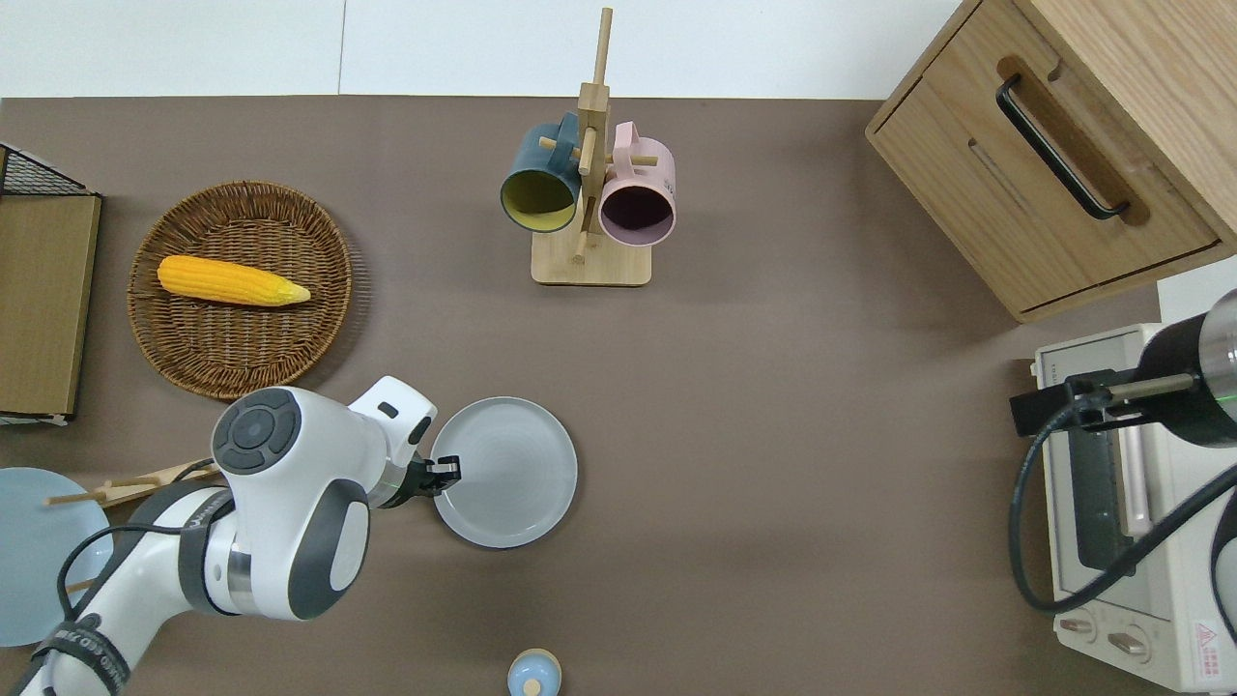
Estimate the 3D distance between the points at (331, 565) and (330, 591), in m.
0.023
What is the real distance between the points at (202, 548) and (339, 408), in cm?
14.0
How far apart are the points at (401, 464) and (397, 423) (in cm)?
3.9
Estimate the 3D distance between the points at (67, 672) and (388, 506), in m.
0.284
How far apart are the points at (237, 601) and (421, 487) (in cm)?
25.4
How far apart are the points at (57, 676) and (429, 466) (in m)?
0.348
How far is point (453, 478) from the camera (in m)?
0.745
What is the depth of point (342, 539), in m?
0.525
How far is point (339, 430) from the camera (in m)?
0.541
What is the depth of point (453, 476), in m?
0.744
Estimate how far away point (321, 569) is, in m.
0.506
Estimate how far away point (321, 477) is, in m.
0.522
